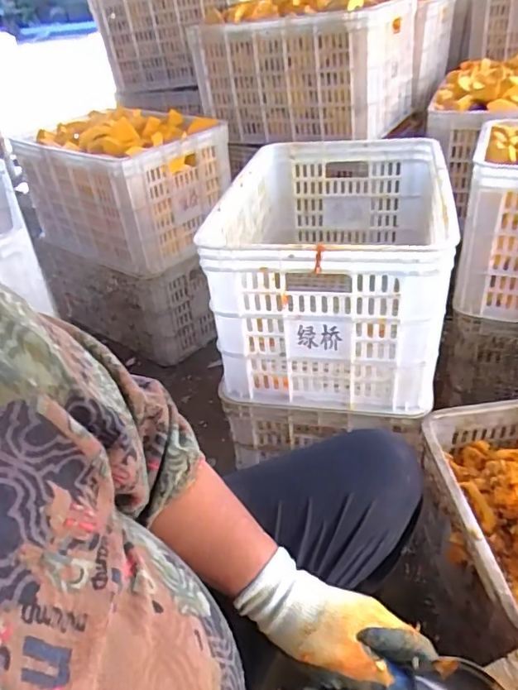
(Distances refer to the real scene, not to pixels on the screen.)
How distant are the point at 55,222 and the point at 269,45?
28.26 inches

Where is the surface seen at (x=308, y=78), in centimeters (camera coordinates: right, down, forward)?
(11.4, -61.6, 119.8)

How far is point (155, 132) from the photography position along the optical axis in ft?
3.846

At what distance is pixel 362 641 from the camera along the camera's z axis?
383mm

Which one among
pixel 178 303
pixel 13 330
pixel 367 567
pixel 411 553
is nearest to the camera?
pixel 13 330

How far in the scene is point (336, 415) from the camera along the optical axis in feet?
2.770

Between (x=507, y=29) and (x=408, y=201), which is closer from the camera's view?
(x=408, y=201)

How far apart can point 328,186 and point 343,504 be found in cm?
78.8

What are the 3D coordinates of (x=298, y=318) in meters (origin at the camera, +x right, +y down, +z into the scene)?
(0.058, -0.038, 0.759)

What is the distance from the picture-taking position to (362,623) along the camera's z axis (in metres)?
0.386

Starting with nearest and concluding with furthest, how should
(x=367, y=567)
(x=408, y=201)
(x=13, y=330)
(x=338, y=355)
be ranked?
(x=13, y=330), (x=367, y=567), (x=338, y=355), (x=408, y=201)

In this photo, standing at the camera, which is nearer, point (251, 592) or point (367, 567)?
point (251, 592)

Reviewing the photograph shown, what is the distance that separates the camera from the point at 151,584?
261 mm

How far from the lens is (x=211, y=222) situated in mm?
780

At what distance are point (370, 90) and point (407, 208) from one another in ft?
0.868

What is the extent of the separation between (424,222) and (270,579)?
3.015ft

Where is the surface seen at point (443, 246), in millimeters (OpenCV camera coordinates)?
(235, -125, 658)

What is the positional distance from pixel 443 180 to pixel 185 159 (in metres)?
0.621

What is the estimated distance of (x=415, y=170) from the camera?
1060mm

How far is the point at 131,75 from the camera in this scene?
1.585 metres

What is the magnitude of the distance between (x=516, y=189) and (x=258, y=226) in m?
0.469

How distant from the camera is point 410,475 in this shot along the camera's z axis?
1.735ft
